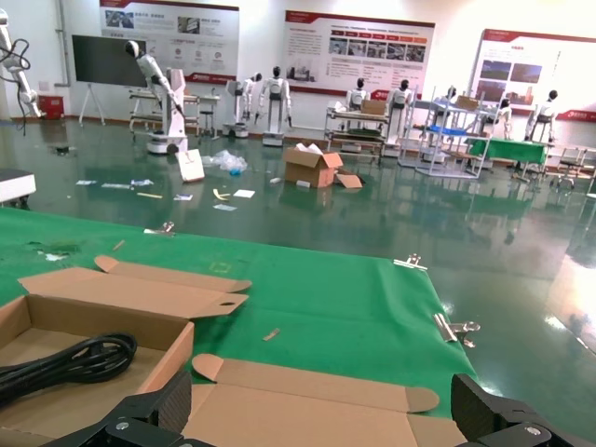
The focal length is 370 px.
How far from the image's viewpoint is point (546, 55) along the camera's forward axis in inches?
227.73

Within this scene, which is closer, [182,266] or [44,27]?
[182,266]

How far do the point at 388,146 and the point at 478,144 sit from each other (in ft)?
4.871

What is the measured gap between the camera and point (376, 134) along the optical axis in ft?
21.437

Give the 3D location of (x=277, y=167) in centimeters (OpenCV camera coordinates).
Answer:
(-34.6, -88.8, 552.4)

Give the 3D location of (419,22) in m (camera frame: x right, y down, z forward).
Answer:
(1.985, -3.375, 6.004)

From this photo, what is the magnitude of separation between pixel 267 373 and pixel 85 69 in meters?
7.777

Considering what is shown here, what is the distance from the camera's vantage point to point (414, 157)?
21.870 feet

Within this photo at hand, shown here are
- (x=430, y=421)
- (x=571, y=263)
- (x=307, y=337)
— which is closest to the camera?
(x=430, y=421)

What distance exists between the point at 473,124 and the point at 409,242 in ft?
12.151

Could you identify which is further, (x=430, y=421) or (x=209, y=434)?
(x=430, y=421)

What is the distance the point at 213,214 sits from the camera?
3373 millimetres

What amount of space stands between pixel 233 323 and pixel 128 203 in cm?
321.8

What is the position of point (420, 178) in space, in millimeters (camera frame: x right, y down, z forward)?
(1928, -763, 5837)

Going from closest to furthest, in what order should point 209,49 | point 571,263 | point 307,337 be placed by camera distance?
point 307,337
point 571,263
point 209,49

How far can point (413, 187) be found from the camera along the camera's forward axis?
5189 millimetres

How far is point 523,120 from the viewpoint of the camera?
6102 mm

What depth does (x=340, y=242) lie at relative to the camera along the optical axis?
10.102 feet

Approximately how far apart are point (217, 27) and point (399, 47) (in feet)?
10.452

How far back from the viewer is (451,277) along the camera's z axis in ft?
8.762

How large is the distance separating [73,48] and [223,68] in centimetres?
273.1

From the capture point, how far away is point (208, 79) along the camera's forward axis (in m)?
6.635

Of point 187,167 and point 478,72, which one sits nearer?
point 187,167
